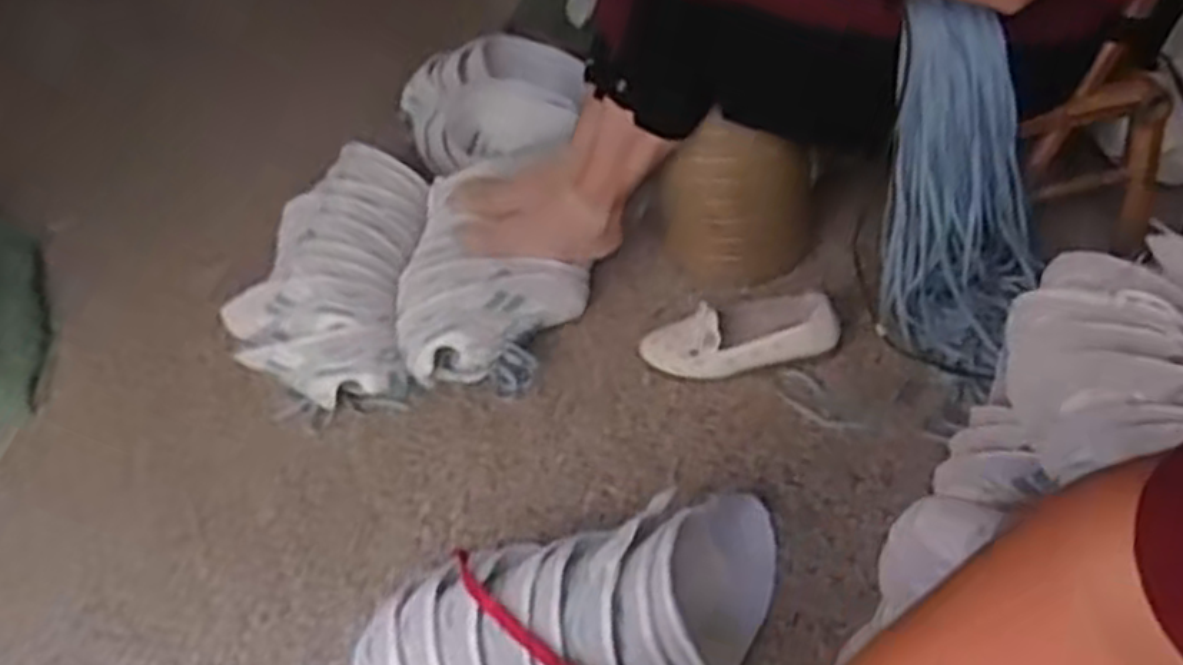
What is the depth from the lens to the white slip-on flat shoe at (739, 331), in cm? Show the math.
Edges: (638, 349), (841, 328)
Real size across the view ≈ 25.7 cm
Size in the image = sqrt((841 - 638)^2 + (349 - 328)^2) = 204 px
Focal length ≈ 1050 px
Distance from the camera = focal length * real size / size in the image = 1050 * 25.7 / 204 = 132.3 cm
